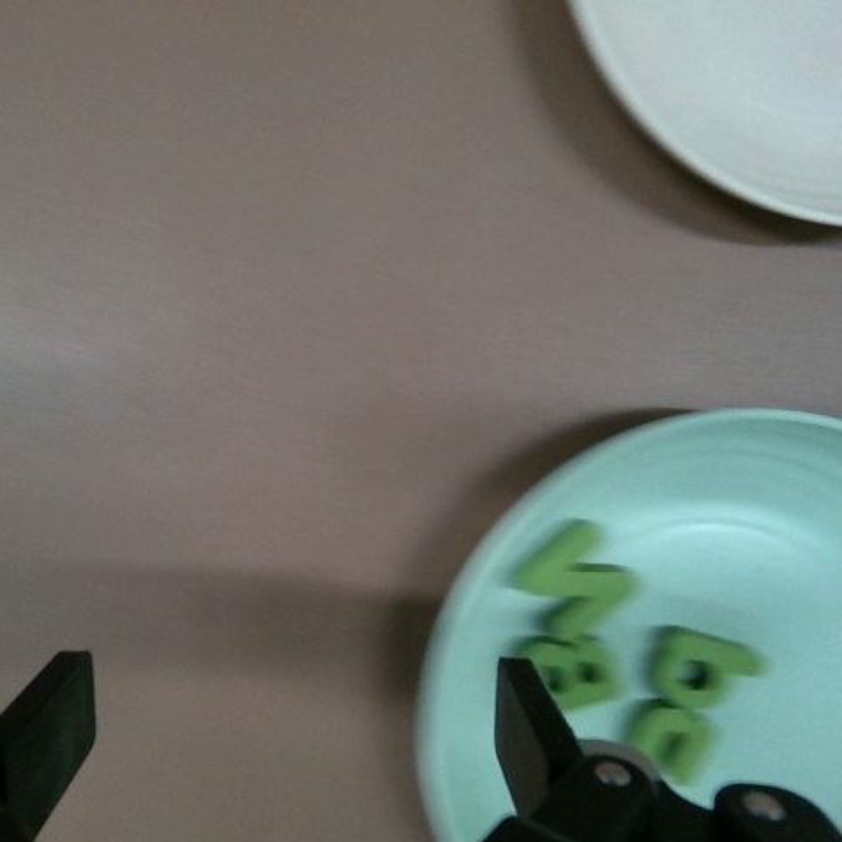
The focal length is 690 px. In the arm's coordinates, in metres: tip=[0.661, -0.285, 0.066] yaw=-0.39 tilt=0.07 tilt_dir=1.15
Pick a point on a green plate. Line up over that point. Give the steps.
Green plate: pixel (751, 519)
Going straight down, the gripper lands at: (308, 610)
Gap right in the image ≈ 0.146 m
Gap up in the image ≈ 0.030 m
Image right, in the arm's axes = (cos(yaw), sin(yaw)) = (cos(-0.39), sin(-0.39)) = (0.925, -0.380)
Image up, in the arm's axes = (-sin(yaw), cos(yaw)) = (0.380, 0.925)
Move = gap right × image right + gap up × image up = 0.146 × (0.925, -0.380) + 0.030 × (0.380, 0.925) = (0.146, -0.028) m
Target = tip + move = (0.661, -0.285) + (0.146, -0.028) = (0.807, -0.313) m
Distance to move = √(0.146² + (-0.028)²) = 0.149 m
Lined up already (within 0.02 m)? 0.149 ≥ 0.02, so no
